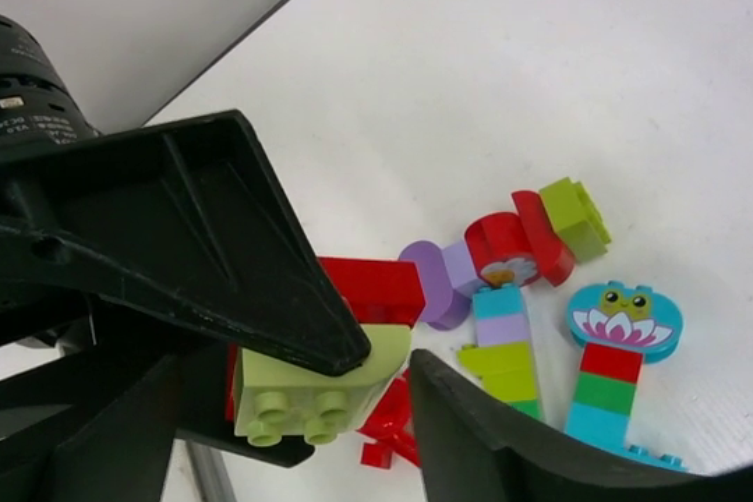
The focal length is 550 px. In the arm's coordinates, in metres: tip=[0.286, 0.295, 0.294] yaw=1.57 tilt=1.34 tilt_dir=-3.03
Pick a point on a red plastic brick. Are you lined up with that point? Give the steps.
Red plastic brick: at (607, 361)
Spot straight below the gripper: (294, 363)
Offset right in the picture ≈ 0.085 m
Offset up in the picture ≈ 0.055 m
Picture right, in the arm's axes = (cos(yaw), sin(yaw)) = (cos(1.57), sin(1.57)) = (0.001, 1.000)
Picture up, in the arm's axes = (-sin(yaw), cos(yaw)) = (-1.000, 0.001)
Move = offset right × picture right + offset up × picture up = 0.085 × (0.001, 1.000) + 0.055 × (-1.000, 0.001) = (-0.055, 0.085) m
Goal = tip + move = (0.286, 0.295) + (-0.055, 0.085) = (0.231, 0.380) m
Distance to move = √((-0.055)² + 0.085²) = 0.101 m
Lined up (within 0.02 m)? 0.101 ≥ 0.02, so no
